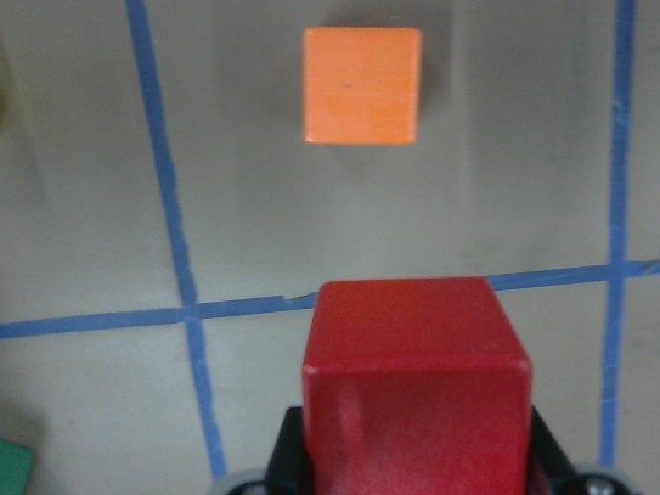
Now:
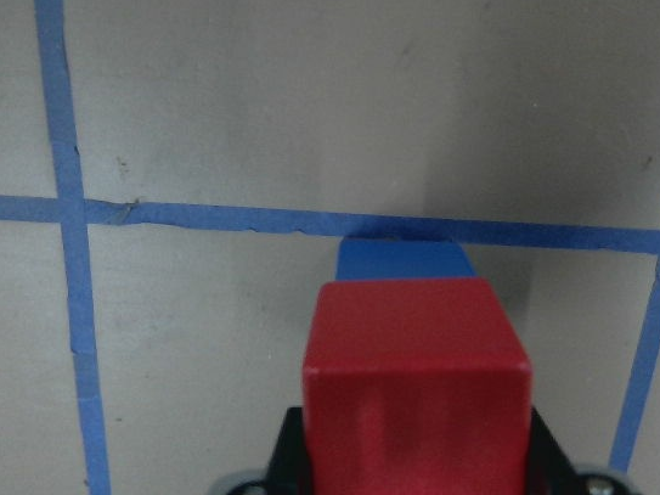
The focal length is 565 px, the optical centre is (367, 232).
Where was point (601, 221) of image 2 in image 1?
out of view
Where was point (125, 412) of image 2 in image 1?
[635, 406]
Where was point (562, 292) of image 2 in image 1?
out of view
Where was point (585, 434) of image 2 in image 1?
out of view
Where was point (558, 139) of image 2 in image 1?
out of view
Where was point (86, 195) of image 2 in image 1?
[628, 259]
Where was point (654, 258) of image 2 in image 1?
out of view
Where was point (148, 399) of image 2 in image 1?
[652, 394]
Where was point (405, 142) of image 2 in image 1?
out of view
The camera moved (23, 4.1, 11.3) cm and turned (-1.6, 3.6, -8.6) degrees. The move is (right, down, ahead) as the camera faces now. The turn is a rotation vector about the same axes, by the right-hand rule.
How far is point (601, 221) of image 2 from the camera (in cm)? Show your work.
Match in image 1: out of view, so can't triangulate
Depth by eye ~ 22.2 cm
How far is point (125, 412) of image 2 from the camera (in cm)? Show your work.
Match in image 1: (635, 406)
Lens distortion: small
Corrected for the turn = (635, 406) rotated by (1.6, -3.6, 8.6) degrees = (564, 419)
Shift in x = 564 - 125 = 439 px
Pixels from centre = 564 - 367 = 197 px
Depth = (focal length * move right - pixels from centre * move ahead) / shift = (565 * 23 - 197 * 11.3) / 439 = (12995 - 2226.1) / 439 = 10768.9 / 439 = 24.5 cm
